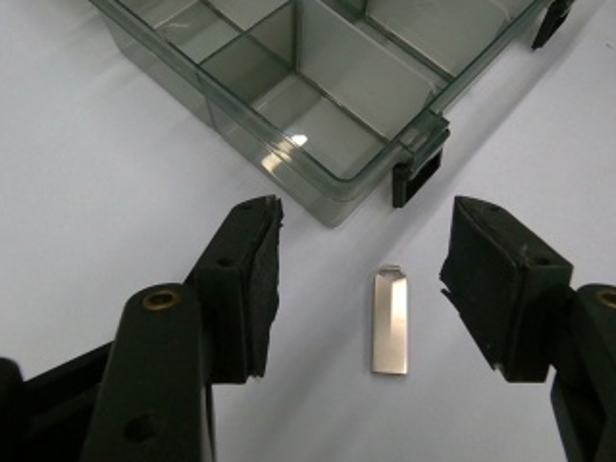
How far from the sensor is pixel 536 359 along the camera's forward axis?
0.06 meters

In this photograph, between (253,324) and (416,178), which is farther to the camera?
(416,178)

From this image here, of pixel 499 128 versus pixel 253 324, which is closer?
pixel 253 324

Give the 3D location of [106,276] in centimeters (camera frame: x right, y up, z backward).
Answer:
(-7.0, -1.6, -15.2)

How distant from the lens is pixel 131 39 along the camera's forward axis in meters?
0.16

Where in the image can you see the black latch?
(416,178)

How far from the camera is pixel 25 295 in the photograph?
148 mm

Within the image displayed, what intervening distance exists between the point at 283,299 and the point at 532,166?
122 mm

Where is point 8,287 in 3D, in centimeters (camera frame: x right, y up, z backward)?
(-10.1, -1.9, -14.9)

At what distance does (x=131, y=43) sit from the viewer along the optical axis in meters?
0.17

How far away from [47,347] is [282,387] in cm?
7.7

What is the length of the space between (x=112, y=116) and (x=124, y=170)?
0.03m

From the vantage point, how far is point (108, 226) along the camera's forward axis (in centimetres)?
16.0

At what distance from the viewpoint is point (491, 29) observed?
0.519ft

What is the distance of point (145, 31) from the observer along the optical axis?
14.5 cm

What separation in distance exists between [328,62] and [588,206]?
4.94 inches

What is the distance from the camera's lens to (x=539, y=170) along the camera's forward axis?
0.18 meters
